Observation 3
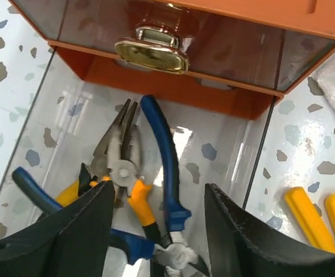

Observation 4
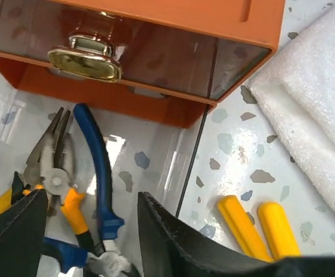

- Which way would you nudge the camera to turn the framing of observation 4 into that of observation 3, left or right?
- left
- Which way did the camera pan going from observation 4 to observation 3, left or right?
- left
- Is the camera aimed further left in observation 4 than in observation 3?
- no
